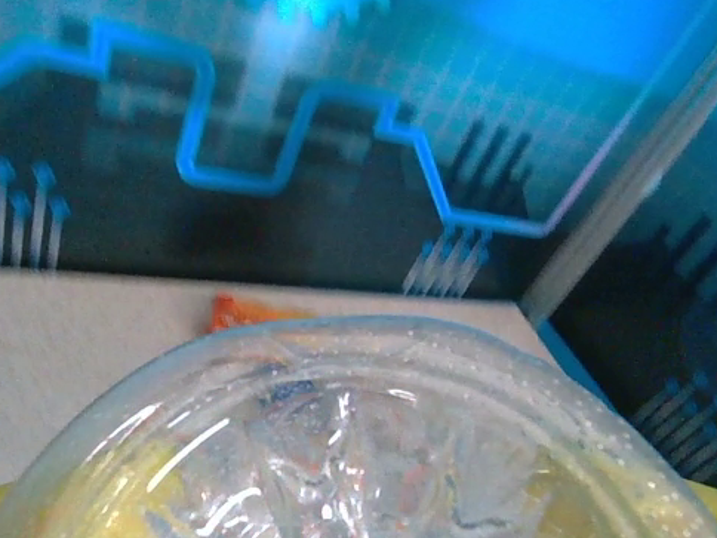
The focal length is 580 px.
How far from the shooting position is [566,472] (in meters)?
0.080

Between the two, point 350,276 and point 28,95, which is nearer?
point 28,95

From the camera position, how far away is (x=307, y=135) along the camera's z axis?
66.6cm

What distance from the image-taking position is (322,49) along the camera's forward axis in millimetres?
601

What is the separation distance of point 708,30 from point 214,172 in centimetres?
67.0

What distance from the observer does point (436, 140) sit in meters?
0.736

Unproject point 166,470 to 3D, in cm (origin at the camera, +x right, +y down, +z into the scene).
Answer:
(-2.6, 2.7, 7.7)

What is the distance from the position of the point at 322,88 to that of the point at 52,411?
0.424 meters

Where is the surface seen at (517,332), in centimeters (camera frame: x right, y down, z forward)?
(26.2, 10.4, 95.5)

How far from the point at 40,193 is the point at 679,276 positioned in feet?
2.750

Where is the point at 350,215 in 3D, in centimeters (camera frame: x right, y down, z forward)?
(-1.1, -7.2, 77.2)

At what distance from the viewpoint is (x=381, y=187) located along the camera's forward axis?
0.757 m

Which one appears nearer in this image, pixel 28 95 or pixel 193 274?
pixel 28 95

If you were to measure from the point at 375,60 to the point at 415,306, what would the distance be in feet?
1.308

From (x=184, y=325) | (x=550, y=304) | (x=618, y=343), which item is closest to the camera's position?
(x=184, y=325)

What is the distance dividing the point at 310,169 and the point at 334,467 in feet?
2.098

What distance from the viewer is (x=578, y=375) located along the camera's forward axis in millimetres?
945

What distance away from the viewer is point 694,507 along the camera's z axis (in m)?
0.070

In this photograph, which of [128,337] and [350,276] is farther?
[350,276]

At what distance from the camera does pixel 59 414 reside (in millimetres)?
530

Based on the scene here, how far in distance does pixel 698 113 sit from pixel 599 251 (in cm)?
24.9

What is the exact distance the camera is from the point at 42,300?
0.620 m

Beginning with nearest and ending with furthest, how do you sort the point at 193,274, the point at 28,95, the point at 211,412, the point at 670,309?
the point at 211,412 → the point at 28,95 → the point at 193,274 → the point at 670,309
